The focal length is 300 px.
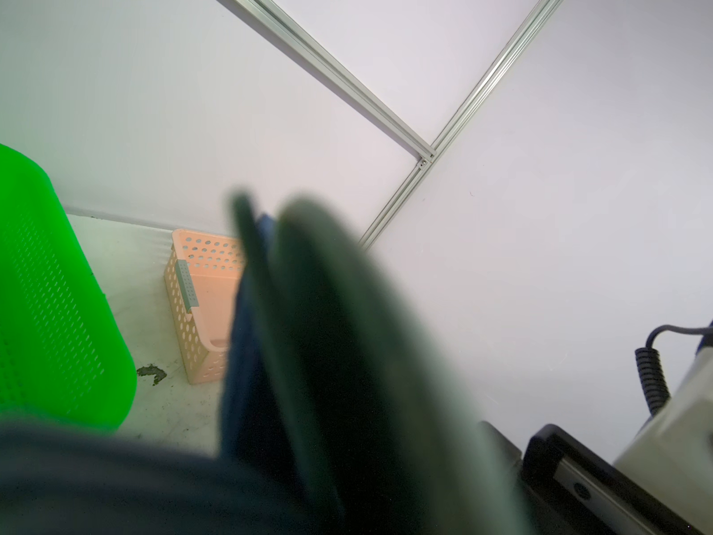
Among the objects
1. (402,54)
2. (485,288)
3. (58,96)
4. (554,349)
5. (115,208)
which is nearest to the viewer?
(58,96)

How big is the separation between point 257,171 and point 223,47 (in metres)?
0.21

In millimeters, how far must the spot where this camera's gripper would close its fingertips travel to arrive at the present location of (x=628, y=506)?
102

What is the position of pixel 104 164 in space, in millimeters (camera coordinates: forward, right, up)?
(468, -384, 148)

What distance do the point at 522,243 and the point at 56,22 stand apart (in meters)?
0.85

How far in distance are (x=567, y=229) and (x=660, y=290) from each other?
188mm

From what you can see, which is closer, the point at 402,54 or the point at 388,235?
the point at 402,54

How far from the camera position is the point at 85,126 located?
42.6cm

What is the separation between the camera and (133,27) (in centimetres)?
38.5

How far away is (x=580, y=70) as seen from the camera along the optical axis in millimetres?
647

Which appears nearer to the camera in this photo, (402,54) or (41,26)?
(41,26)

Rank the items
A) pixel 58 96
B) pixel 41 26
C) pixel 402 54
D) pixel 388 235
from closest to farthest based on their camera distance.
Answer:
pixel 41 26
pixel 58 96
pixel 402 54
pixel 388 235

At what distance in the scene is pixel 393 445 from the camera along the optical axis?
6.5 cm

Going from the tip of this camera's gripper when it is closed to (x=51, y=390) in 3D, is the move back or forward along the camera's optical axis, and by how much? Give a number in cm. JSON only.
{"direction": "forward", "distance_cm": 20.8}

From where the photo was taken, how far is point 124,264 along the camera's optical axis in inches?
18.36

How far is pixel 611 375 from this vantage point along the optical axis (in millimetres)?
597

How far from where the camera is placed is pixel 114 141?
0.46 m

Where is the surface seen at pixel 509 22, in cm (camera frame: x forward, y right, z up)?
(67.9, 35.7, 53.1)

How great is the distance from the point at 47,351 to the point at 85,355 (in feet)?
0.20

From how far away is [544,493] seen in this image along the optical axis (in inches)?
5.14

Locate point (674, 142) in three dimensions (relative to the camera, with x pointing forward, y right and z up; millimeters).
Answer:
(548, 603, 221)

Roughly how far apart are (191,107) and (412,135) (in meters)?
0.48

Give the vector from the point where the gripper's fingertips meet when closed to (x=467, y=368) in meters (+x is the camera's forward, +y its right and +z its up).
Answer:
(0.679, 0.287, -0.194)

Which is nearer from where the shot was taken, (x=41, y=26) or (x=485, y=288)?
(x=41, y=26)

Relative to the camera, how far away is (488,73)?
74.7 centimetres

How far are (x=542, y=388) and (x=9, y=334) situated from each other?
87.6 cm

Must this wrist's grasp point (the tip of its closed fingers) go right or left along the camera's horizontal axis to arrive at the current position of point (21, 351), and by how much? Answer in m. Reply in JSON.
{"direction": "left", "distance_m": 0.346}
